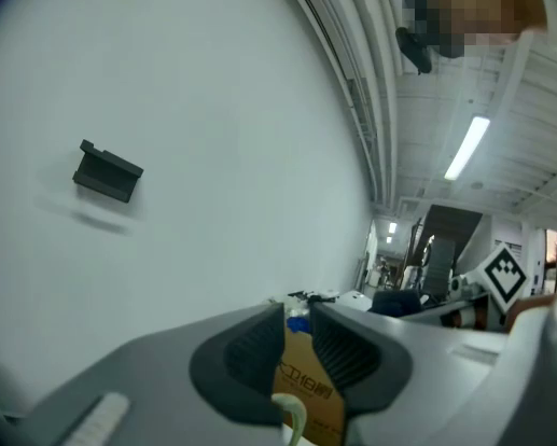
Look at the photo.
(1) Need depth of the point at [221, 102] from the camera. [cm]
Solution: ~53.5 cm
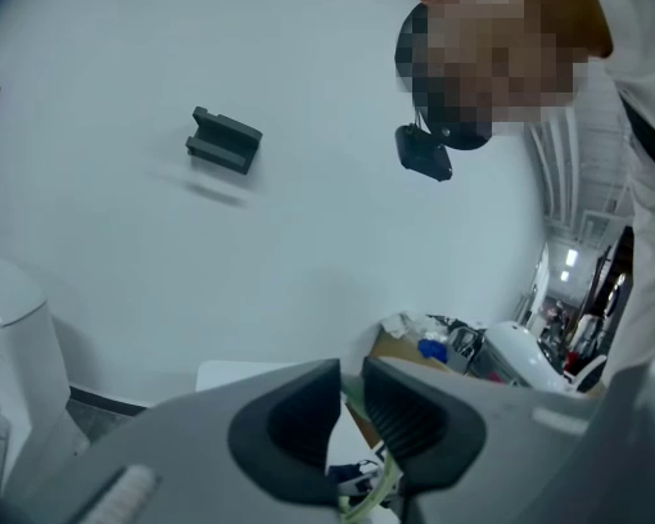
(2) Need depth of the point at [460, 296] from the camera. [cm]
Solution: ~112.5 cm
